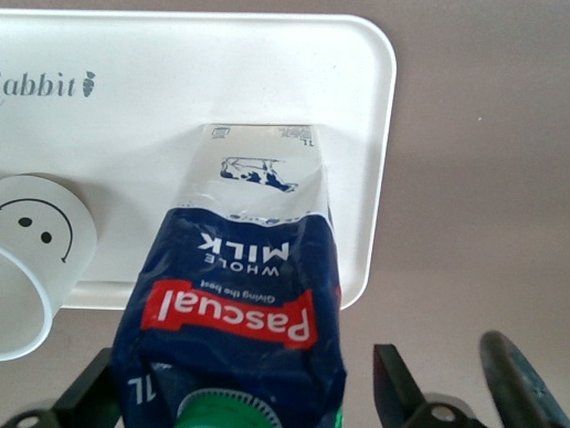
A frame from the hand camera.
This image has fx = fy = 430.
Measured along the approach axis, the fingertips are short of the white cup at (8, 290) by 4.8 in.
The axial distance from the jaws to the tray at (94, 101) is 5.0 in.
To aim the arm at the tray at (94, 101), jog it 4.2 in to the left and 4.3 in up.
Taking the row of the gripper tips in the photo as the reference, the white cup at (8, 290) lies above it.
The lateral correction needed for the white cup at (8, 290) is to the left.
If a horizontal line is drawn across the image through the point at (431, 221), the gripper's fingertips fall below it.
